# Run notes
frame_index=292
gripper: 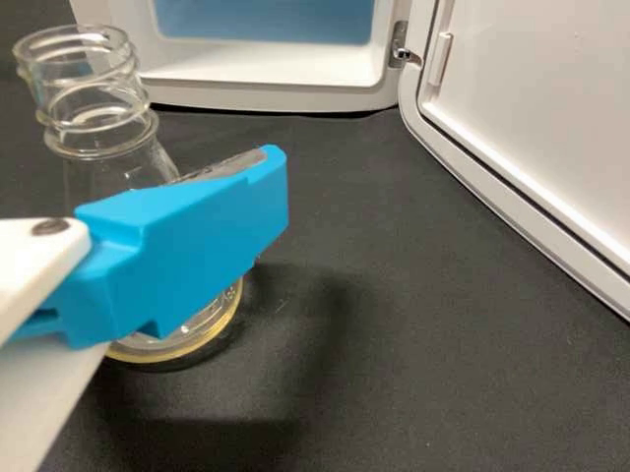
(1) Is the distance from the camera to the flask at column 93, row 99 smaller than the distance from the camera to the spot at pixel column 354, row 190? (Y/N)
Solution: Y
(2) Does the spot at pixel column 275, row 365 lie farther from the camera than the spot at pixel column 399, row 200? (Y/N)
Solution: N
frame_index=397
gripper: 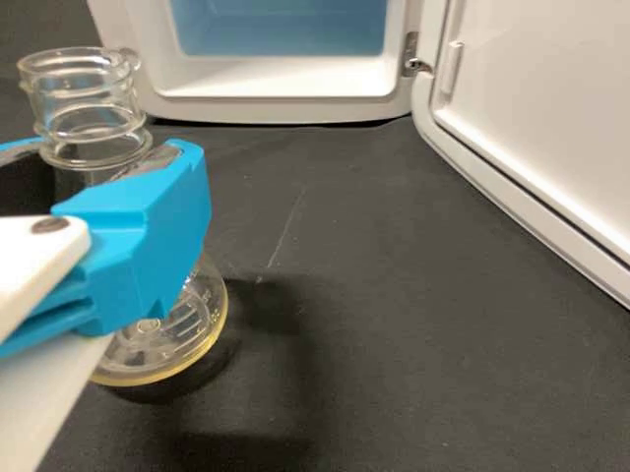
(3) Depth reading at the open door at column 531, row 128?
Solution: Approximately 26.0 cm
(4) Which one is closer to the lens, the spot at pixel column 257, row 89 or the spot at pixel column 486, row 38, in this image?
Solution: The spot at pixel column 486, row 38
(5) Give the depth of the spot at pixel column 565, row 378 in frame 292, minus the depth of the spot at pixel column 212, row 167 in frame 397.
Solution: -14.4 cm
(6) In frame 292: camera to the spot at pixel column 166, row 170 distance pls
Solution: Approximately 16.7 cm
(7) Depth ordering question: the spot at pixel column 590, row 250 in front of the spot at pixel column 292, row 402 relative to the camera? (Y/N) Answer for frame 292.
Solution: N
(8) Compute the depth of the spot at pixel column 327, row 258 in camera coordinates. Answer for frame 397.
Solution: Approximately 27.1 cm
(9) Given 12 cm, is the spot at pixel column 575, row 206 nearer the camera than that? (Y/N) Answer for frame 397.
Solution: N
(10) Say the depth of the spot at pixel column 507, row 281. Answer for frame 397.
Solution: Approximately 25.3 cm
